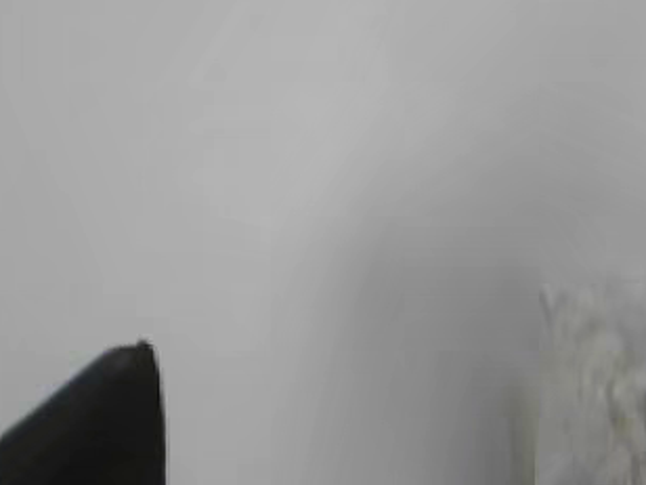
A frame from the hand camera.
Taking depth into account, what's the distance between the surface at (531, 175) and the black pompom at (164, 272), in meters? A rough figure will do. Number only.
Can't see any black pompom.
Less than 0.2 m between the lens and the surface at (523, 124)?
No.
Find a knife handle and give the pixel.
Can't see any knife handle.
Where in the image do you see a small crumpled white tissue, and how far from the camera (in meters)?
(598, 416), 0.35 m
